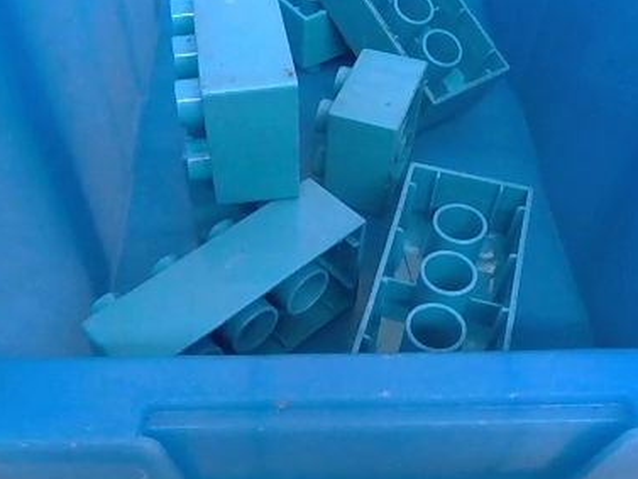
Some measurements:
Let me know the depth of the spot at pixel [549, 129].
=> About 20.4 cm
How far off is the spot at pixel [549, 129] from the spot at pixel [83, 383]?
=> About 15.8 cm
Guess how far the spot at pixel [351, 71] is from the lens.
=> About 18.9 cm
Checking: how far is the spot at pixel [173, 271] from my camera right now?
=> About 14.0 cm
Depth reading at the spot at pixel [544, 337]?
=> About 17.1 cm
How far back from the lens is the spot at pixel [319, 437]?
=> About 10.2 cm
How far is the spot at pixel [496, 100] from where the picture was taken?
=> About 23.3 cm
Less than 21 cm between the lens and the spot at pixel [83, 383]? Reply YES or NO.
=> YES
